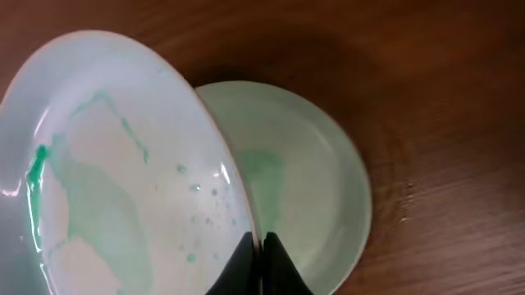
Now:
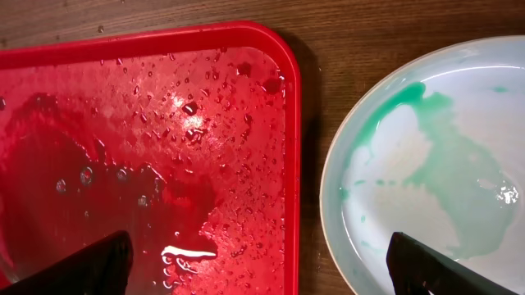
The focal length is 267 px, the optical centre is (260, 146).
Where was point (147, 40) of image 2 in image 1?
out of view
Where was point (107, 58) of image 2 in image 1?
out of view
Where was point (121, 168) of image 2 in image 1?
out of view
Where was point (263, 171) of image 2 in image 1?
hidden
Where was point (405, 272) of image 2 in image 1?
on the gripper
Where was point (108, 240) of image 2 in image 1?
on the gripper
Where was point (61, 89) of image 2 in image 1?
out of view
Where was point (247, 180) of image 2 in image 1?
hidden
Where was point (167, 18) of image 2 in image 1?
out of view
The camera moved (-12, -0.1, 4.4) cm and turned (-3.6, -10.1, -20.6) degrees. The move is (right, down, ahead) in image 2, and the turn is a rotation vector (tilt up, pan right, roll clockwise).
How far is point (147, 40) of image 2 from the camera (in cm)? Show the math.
Same point in image 1: out of view, so can't triangulate
Estimated depth ≈ 21.7 cm
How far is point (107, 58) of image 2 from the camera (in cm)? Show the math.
Same point in image 1: out of view, so can't triangulate
Estimated depth ≈ 24.5 cm
